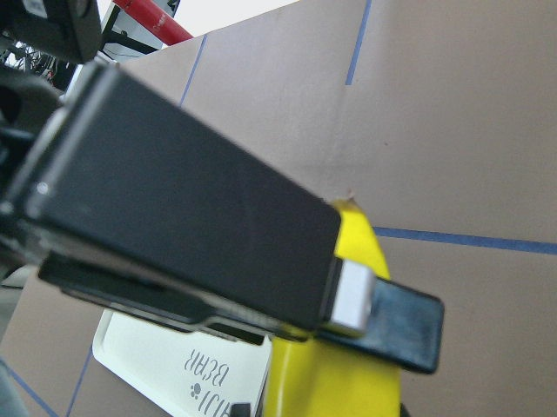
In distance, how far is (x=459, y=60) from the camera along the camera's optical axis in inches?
18.30

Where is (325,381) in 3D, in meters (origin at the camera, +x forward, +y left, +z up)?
(0.118, -0.013, -0.052)

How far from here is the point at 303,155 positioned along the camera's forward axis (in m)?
0.566

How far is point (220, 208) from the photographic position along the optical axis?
0.238 feet

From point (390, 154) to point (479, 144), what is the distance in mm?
98

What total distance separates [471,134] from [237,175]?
16.32 inches

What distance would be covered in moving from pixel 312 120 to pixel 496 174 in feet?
0.864

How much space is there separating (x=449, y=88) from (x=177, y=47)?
26.96 inches

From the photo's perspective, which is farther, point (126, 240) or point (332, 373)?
point (332, 373)

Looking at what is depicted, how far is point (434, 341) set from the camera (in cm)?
11.0

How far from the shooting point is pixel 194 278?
70 millimetres

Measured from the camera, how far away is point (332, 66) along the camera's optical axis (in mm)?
591

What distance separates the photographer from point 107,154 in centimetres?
6.3

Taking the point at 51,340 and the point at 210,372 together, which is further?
the point at 51,340

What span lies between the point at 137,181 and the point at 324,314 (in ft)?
0.172

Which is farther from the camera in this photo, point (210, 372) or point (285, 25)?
point (285, 25)

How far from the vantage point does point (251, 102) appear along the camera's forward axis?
2.251ft

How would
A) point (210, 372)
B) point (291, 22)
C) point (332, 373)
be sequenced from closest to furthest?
point (332, 373) → point (210, 372) → point (291, 22)

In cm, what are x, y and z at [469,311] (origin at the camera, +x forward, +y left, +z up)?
(36.5, -17.3, -9.5)

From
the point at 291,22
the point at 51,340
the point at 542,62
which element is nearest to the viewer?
the point at 542,62

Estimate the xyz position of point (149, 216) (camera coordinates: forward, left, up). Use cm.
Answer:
(6.6, 2.1, -0.2)

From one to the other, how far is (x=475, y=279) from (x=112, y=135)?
1.245ft

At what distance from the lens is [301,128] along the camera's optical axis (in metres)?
0.588
